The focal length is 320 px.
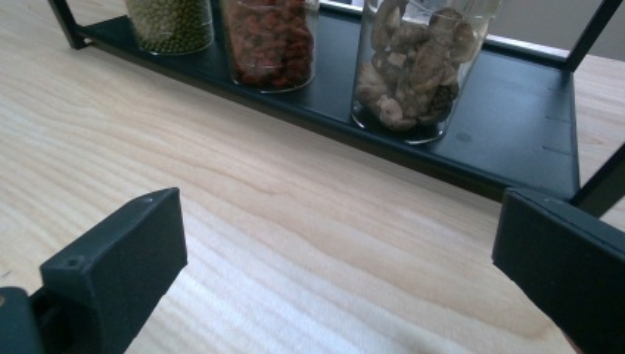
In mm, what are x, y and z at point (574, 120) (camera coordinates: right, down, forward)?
(176, -39, 213)

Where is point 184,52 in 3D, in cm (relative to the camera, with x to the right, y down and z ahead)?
(-10.3, -10.3, 26.1)

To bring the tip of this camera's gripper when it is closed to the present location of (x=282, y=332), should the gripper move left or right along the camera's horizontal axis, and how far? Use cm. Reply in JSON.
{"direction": "left", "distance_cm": 2.0}

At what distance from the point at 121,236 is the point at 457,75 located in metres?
0.170

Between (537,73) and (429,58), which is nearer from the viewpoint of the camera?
(429,58)

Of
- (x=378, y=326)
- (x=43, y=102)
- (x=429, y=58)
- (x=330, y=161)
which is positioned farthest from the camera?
(x=43, y=102)

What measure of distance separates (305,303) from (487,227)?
98 millimetres

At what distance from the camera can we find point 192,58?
25.7cm

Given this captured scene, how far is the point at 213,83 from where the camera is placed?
0.227 metres

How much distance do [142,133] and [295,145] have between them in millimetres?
97

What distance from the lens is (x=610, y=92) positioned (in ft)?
0.880

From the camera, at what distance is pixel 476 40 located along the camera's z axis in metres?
0.160

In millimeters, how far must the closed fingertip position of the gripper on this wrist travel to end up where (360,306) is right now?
47

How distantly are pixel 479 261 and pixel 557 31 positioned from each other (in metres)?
1.568

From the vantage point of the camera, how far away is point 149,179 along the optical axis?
17.2 centimetres

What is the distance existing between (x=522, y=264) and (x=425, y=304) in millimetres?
55

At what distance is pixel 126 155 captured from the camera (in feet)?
0.607

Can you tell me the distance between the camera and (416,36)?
0.522 ft

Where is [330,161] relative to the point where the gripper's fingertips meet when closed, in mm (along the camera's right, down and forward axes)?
(3, -18, 77)

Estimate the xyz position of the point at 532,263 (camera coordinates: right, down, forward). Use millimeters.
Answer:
(55, 21, 79)

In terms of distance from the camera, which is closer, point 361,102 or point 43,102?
point 361,102

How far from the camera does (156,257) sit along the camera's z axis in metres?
0.076

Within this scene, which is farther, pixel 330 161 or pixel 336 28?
pixel 336 28

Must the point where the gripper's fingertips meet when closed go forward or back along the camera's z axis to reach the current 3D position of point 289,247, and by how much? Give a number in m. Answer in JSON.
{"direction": "forward", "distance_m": 0.033}

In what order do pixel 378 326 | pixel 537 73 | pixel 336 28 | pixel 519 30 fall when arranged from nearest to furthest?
pixel 378 326
pixel 537 73
pixel 336 28
pixel 519 30

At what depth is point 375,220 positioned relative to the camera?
0.521 feet
